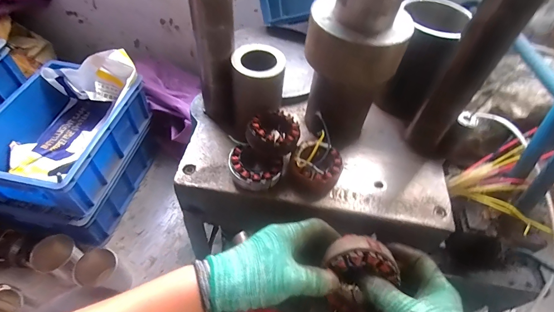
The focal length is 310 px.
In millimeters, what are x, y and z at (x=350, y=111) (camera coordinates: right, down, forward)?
(120, -73, 512)

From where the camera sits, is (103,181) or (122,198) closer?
(103,181)

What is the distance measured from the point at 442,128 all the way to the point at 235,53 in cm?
38.2

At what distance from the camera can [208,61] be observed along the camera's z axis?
514mm

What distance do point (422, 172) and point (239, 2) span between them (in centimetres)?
76.8

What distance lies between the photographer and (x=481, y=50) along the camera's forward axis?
45.4cm

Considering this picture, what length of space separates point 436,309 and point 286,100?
17.86 inches

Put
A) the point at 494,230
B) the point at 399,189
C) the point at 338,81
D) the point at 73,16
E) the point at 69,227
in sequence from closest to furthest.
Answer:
the point at 338,81 → the point at 399,189 → the point at 494,230 → the point at 69,227 → the point at 73,16

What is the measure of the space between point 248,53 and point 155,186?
25.21 inches

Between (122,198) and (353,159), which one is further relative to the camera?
(122,198)

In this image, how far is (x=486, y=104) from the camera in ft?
2.25

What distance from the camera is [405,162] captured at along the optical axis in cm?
57.4

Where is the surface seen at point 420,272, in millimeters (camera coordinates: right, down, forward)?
(156, 127, 342)

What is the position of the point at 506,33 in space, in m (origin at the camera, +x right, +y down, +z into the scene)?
(0.313, -0.167, 0.427)

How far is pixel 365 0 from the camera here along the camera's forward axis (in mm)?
402

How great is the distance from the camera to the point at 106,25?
1.15 m

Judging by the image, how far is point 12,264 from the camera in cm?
81.2

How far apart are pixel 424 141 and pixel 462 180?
0.12 metres

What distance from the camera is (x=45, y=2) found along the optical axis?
3.632 feet

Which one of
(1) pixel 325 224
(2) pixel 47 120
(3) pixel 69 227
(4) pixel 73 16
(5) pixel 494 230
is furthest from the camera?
(4) pixel 73 16

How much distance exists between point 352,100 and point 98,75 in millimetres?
723

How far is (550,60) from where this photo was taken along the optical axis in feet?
2.24

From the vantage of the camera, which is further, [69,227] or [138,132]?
[138,132]
